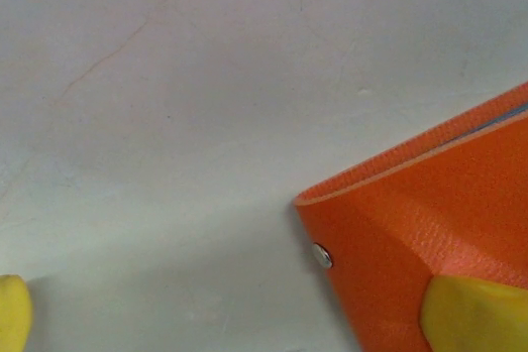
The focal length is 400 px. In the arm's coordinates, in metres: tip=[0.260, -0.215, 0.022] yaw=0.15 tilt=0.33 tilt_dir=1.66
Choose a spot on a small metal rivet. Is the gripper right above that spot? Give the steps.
Small metal rivet: at (322, 256)
Spot straight below the gripper: (226, 280)
Offset right in the image ≈ 0.022 m
Offset up in the image ≈ 0.008 m
Image right, in the arm's axes = (cos(yaw), sin(yaw)) = (cos(0.15), sin(0.15)) = (0.989, 0.149)
Image up, in the arm's axes = (-sin(yaw), cos(yaw)) = (-0.149, 0.989)
Move = offset right * image right + offset up * image up = 0.022 * (0.989, 0.149) + 0.008 * (-0.149, 0.989) = (0.021, 0.011) m
Target = tip + move = (0.260, -0.215) + (0.021, 0.011) = (0.281, -0.204) m
Distance to move = sqrt(0.021^2 + 0.011^2) = 0.024 m
Lined up (within 0.02 m)? 0.024 >= 0.02, so no
